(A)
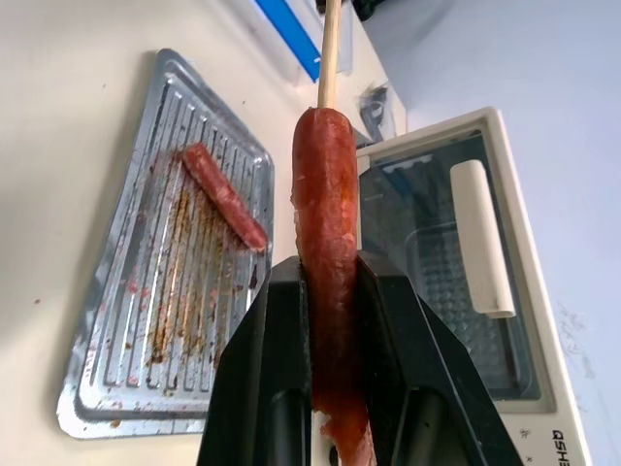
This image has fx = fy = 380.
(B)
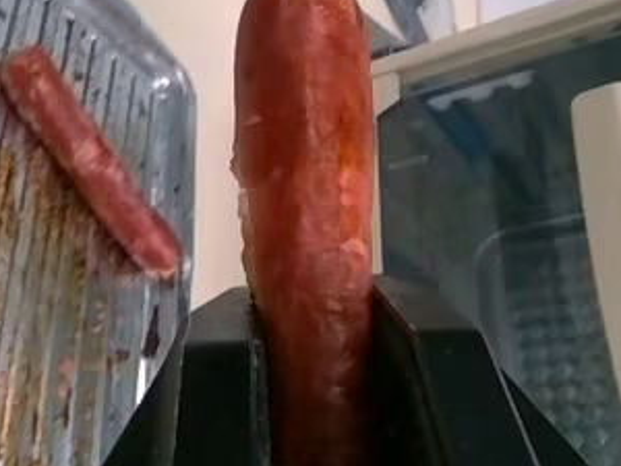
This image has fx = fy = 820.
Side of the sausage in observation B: left.
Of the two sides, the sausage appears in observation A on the left.
